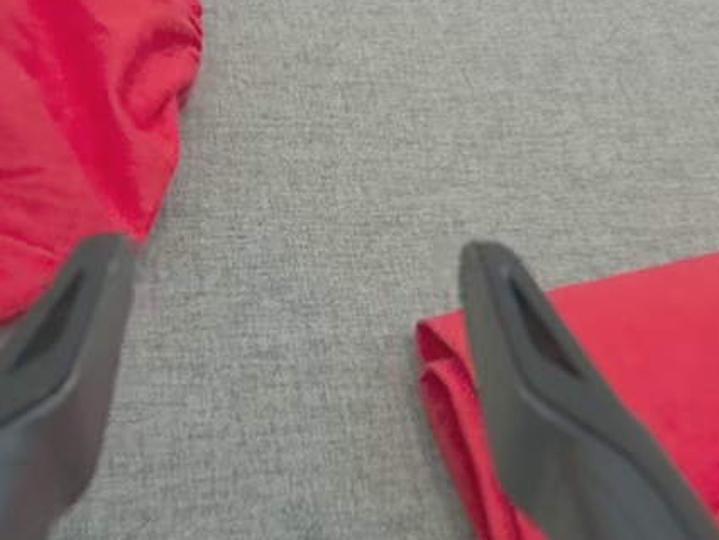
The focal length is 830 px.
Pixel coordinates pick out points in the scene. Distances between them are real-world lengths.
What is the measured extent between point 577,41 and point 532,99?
0.099 feet

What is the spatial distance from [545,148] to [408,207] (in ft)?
0.149

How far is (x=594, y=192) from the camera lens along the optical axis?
0.216 m

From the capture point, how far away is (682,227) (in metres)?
0.217

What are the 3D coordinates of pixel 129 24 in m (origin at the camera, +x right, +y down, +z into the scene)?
(-0.046, -0.050, 0.161)

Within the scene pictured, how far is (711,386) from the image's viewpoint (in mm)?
190

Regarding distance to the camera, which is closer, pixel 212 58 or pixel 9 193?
pixel 9 193

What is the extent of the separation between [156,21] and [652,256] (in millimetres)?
130

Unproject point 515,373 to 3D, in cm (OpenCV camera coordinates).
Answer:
(1.5, 1.0, 8.6)

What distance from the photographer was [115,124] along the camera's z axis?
0.512ft

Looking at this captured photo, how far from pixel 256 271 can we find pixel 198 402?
0.032 m

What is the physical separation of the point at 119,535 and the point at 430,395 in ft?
0.221

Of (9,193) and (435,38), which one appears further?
(435,38)

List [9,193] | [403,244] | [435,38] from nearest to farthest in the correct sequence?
[9,193]
[403,244]
[435,38]

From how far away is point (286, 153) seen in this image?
0.641ft

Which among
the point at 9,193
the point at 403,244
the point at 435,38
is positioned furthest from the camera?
the point at 435,38

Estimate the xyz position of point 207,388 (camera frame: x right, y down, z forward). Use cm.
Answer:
(-3.0, 2.3, 16.3)

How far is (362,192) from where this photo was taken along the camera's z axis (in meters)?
0.196

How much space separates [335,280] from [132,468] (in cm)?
5.9

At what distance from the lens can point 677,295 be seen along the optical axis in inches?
7.72

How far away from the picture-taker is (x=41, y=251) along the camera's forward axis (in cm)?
14.6

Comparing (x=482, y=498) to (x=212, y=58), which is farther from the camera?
(x=212, y=58)

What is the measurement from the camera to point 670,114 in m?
0.237
